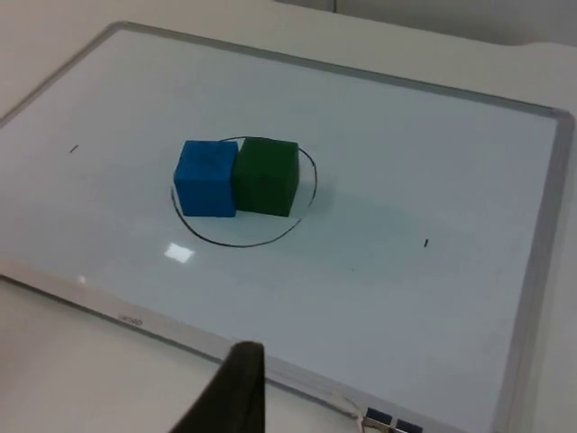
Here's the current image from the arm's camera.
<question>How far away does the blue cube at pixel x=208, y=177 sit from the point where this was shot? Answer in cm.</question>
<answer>The range from the camera to the blue cube at pixel x=208, y=177 is 46.5cm.</answer>
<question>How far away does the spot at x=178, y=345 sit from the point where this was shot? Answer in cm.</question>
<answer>The range from the camera to the spot at x=178, y=345 is 42.2cm.</answer>
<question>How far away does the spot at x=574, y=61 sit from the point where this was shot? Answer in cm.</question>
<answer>The range from the camera to the spot at x=574, y=61 is 63.8cm.</answer>
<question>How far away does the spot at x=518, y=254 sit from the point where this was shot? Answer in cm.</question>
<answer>The range from the camera to the spot at x=518, y=254 is 45.9cm.</answer>
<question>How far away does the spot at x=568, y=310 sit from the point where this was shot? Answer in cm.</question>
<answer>The range from the camera to the spot at x=568, y=310 is 42.7cm.</answer>
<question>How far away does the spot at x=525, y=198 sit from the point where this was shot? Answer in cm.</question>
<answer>The range from the camera to the spot at x=525, y=198 is 49.9cm.</answer>
